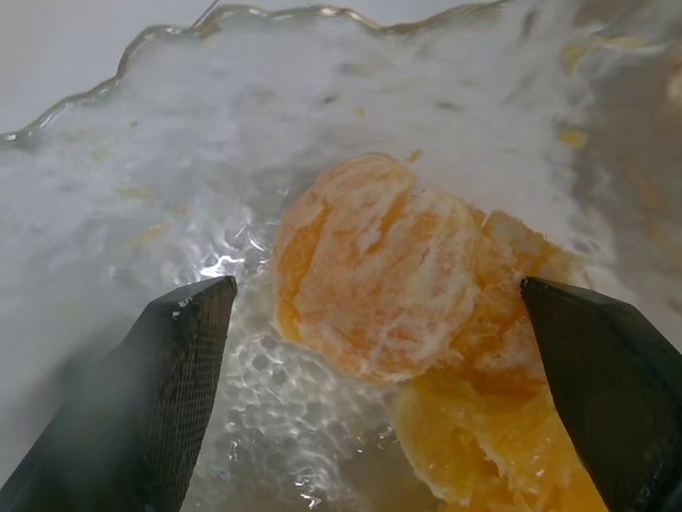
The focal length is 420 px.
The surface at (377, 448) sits 0.12 meters from the camera.
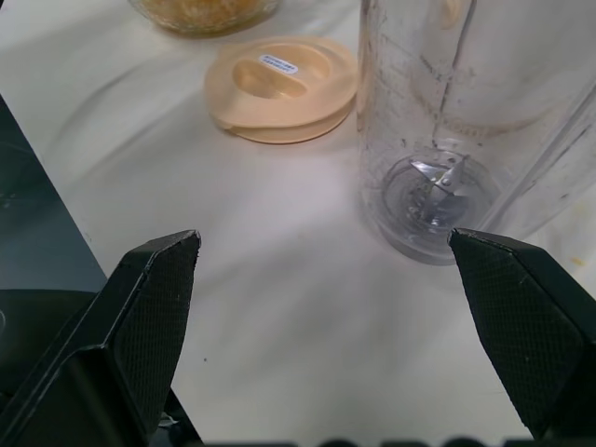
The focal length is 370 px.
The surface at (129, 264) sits 0.07 meters from the camera.
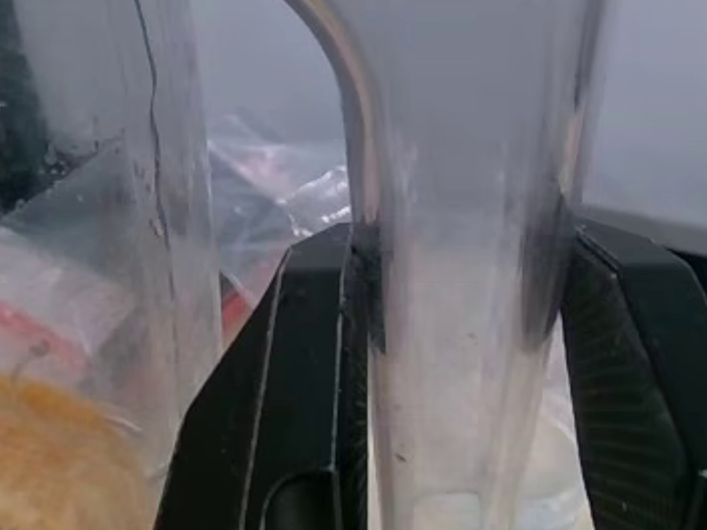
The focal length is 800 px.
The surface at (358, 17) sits 0.07 meters from the camera.
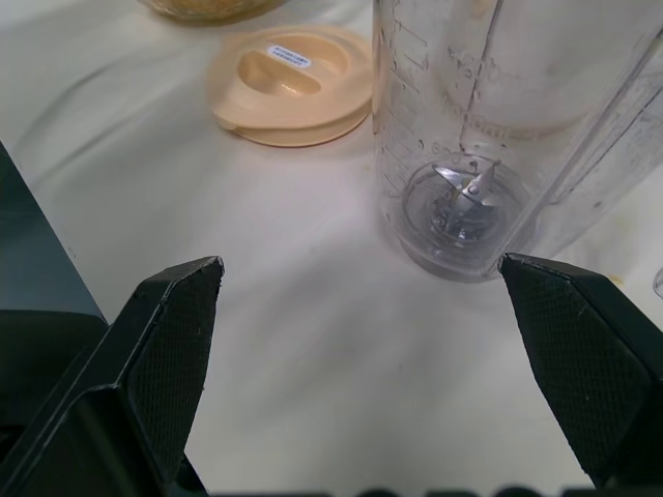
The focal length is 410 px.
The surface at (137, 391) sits 0.06 meters from the camera.
